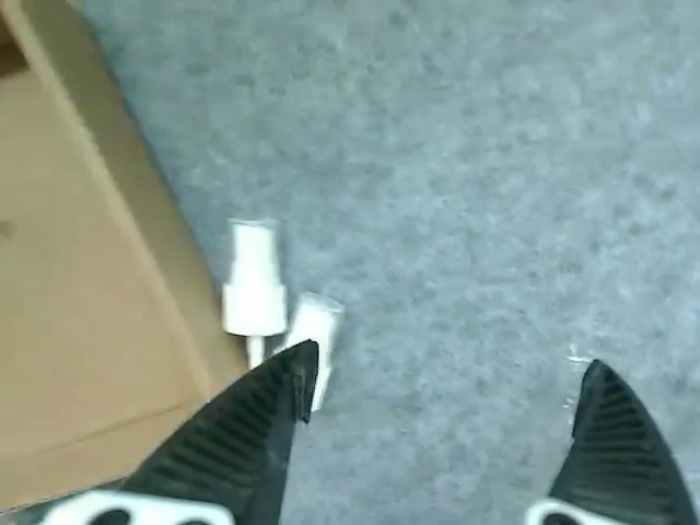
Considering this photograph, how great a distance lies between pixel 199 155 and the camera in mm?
183

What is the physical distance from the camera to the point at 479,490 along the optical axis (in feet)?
0.676

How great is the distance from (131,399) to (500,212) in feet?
0.541

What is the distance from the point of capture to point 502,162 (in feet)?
0.587

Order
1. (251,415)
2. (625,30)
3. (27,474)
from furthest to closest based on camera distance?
(27,474) → (625,30) → (251,415)

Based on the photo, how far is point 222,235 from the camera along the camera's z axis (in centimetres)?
18.9

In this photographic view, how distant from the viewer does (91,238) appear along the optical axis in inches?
7.52

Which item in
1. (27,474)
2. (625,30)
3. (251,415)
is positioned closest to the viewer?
(251,415)

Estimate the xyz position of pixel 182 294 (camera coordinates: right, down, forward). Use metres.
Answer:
(-0.059, 0.010, 0.161)

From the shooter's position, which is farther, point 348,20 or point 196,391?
point 196,391

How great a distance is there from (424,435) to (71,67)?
0.181 meters

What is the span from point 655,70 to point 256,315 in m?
0.163

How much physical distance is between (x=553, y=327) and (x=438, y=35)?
0.116 metres

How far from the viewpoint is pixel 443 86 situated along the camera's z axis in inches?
6.86

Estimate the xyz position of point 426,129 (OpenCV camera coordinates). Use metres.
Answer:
(0.023, -0.048, 0.178)

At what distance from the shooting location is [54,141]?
0.601 feet

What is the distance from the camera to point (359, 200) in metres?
0.184

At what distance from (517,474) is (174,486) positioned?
0.539 ft

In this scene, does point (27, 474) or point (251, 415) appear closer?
point (251, 415)

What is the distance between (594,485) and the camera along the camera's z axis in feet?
0.261

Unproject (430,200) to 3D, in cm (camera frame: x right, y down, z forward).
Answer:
(2.5, -2.3, 18.3)

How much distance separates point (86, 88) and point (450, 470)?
0.634 ft

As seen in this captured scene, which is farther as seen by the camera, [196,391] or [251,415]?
[196,391]
